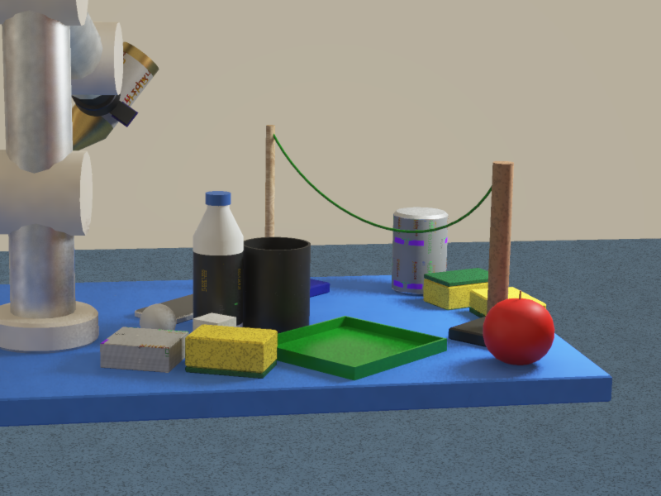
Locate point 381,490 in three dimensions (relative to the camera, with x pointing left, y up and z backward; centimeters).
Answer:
(-12.1, -57.6, -351.4)

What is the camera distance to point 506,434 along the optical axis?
394.1 cm

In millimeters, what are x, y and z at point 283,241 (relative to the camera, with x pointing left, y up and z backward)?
(58, 8, -1829)

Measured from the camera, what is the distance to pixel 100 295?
1.96 metres

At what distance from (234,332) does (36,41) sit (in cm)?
38.6

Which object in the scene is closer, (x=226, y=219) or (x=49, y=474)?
(x=226, y=219)

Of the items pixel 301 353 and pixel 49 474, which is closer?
pixel 301 353

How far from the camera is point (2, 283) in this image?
5.59m

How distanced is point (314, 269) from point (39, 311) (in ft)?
13.96

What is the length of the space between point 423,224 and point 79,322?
50.7 centimetres

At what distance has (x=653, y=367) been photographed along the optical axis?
4607 mm

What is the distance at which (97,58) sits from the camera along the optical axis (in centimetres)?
191.0

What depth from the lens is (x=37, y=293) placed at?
5.529 ft

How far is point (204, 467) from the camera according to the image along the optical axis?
364.8 cm

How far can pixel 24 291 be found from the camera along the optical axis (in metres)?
1.69

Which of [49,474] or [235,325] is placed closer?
[235,325]

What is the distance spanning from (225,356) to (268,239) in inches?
10.45
